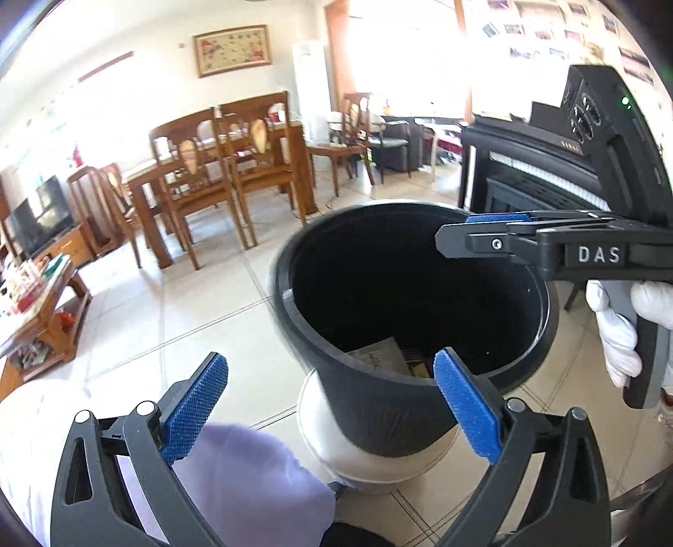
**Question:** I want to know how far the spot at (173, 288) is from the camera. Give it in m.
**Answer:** Somewhere near 1.48 m.

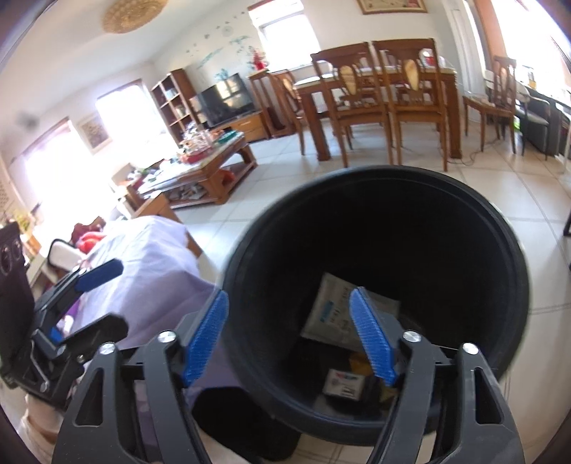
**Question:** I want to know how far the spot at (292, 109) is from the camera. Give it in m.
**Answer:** Somewhere near 1.92 m.

